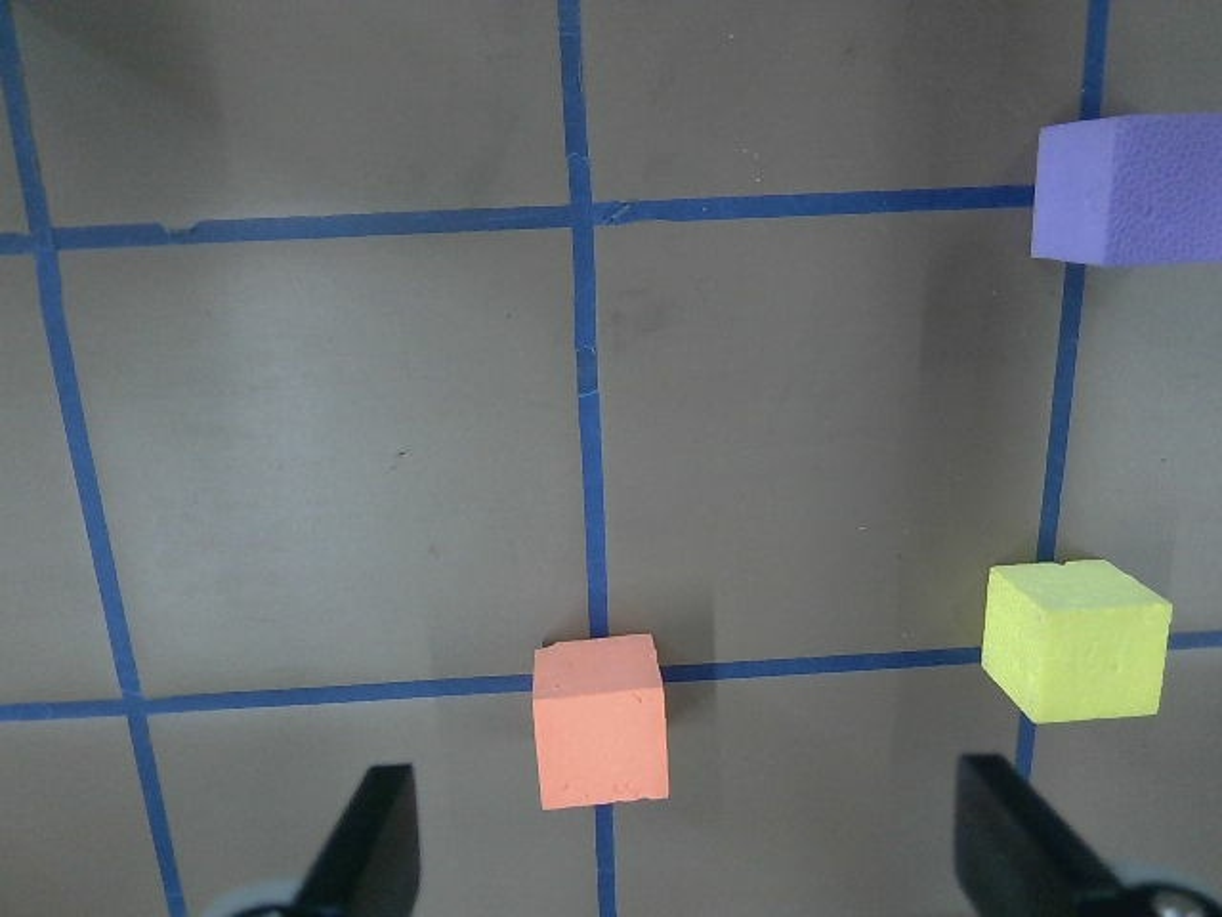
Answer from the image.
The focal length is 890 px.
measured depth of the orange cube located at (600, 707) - 40.8 centimeters
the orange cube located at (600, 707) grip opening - 5.9 centimeters
